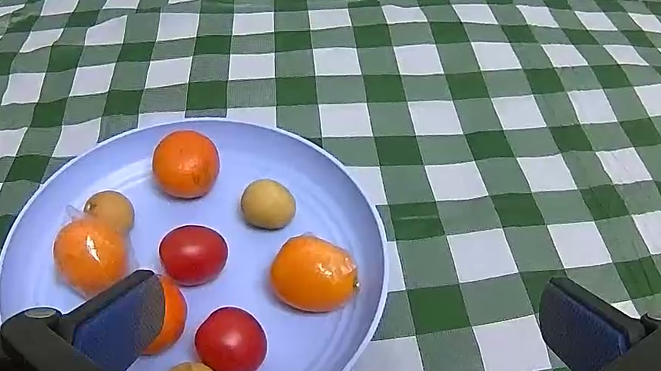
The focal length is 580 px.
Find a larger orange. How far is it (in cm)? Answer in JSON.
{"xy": [312, 271], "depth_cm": 26.1}
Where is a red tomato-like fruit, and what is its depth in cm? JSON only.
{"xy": [231, 341], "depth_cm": 23.5}
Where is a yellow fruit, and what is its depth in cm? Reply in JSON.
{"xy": [269, 205], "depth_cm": 29.8}
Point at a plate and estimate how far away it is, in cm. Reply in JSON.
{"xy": [312, 348], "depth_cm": 25.5}
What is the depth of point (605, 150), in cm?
36.8
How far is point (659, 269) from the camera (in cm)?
29.5
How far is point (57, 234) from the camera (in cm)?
26.5
